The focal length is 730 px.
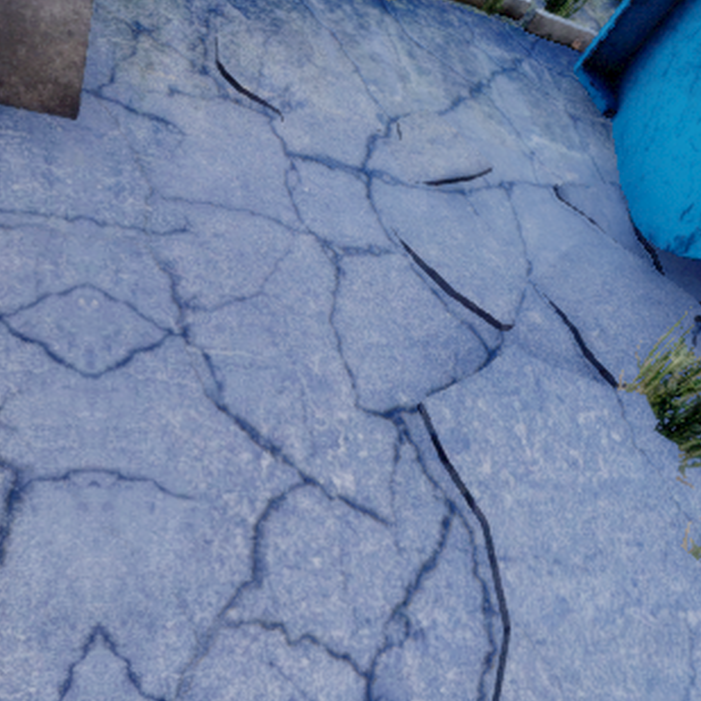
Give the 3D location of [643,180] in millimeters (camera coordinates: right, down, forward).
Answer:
(1744, -992, 4422)

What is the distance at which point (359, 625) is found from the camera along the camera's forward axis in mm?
2248

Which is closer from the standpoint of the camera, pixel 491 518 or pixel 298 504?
pixel 298 504

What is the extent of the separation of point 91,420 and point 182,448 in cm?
29

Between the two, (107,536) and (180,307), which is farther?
(180,307)

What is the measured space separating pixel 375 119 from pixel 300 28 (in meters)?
0.73

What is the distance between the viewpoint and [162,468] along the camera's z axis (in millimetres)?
2296

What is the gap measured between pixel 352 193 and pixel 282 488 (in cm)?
163

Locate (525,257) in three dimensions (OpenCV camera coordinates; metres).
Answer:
(0.88, -0.45, 3.70)

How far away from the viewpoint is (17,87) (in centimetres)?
286

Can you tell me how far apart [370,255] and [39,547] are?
1.89 meters

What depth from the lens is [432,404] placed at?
276 cm

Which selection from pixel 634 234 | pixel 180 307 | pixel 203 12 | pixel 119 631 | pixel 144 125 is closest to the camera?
pixel 119 631

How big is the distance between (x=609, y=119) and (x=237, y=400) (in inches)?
150

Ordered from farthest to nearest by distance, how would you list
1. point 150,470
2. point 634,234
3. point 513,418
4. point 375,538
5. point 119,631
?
point 634,234
point 513,418
point 375,538
point 150,470
point 119,631

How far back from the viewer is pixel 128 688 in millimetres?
1880

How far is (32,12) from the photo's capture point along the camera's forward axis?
2647 millimetres

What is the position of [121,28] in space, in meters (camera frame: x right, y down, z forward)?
(-1.06, -1.47, 3.51)

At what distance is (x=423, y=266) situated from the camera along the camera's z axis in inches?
133

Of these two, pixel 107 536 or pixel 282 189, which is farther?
pixel 282 189

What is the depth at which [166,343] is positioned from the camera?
2583mm

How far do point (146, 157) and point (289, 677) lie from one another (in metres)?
2.13

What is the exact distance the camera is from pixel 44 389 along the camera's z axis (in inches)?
90.3
